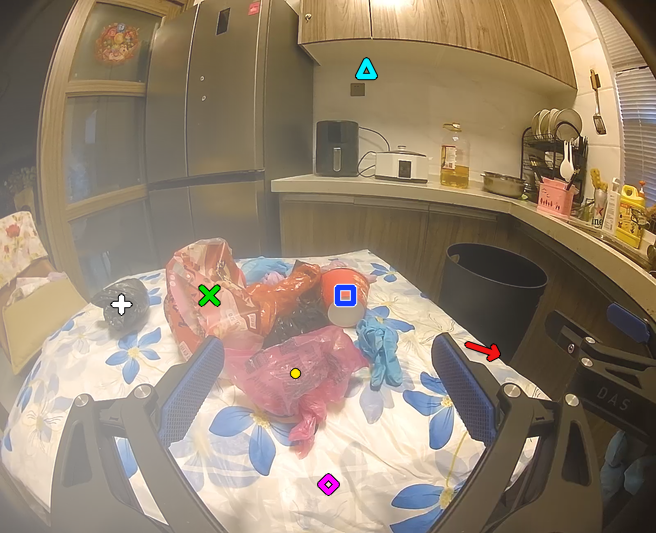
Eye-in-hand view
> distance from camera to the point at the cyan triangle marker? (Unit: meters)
1.161
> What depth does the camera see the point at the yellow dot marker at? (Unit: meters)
0.200
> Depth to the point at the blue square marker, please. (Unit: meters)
0.334
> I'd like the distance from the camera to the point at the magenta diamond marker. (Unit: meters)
0.158
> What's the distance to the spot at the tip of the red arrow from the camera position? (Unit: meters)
0.376
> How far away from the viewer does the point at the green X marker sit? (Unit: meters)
0.248
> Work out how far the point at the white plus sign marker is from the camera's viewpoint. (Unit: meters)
0.283
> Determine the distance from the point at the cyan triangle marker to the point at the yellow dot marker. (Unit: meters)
1.631
